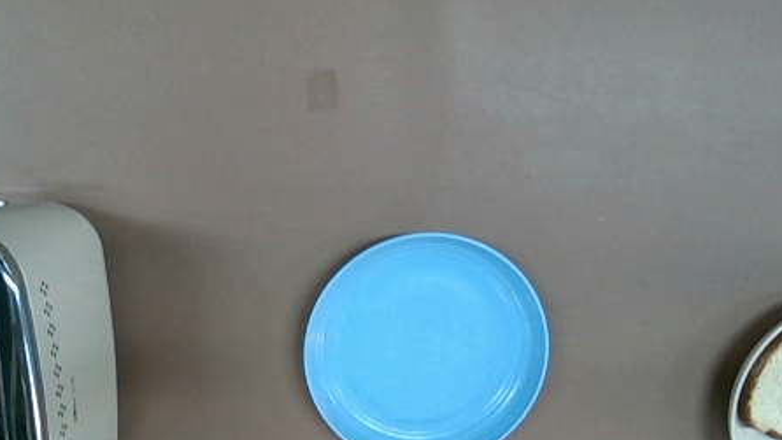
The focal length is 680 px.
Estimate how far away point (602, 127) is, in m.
0.537
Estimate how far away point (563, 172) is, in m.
0.544
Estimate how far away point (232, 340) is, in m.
0.574
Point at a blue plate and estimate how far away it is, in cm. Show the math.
Pixel: (428, 342)
Opposite edges: (304, 350), (547, 350)
Span in pixels = 547 - 304 = 243 px
Real span ~ 20.0 cm
Depth = focal length * real span / span in pixels = 680 * 20.0 / 243 = 56.0 cm
